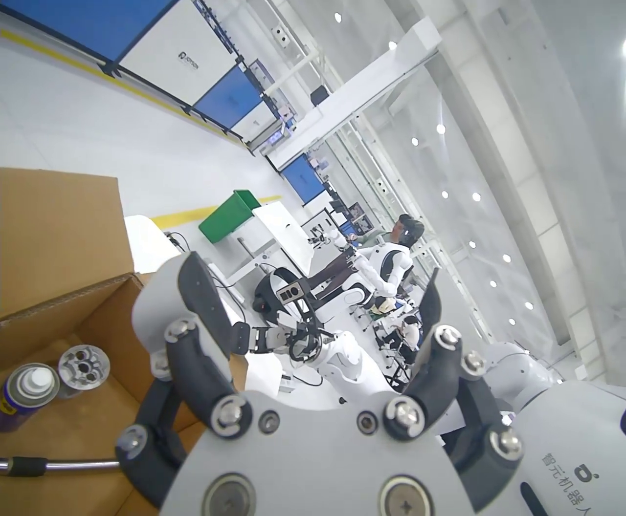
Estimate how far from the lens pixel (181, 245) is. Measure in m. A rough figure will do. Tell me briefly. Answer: Maybe 1.7 m.
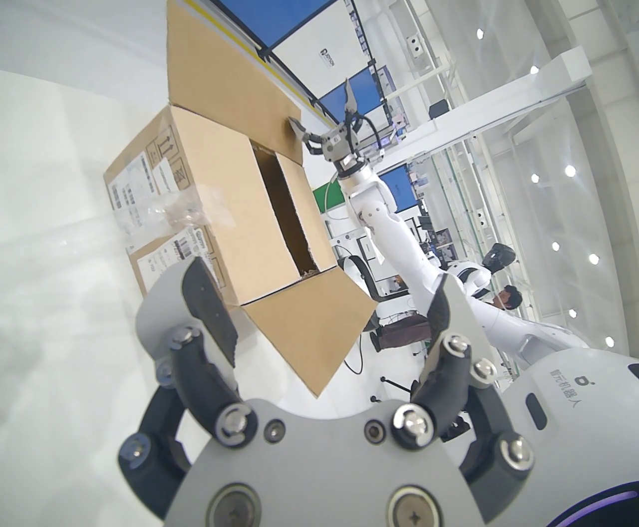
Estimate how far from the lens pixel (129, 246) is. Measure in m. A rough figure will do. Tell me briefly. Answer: Maybe 0.3 m.
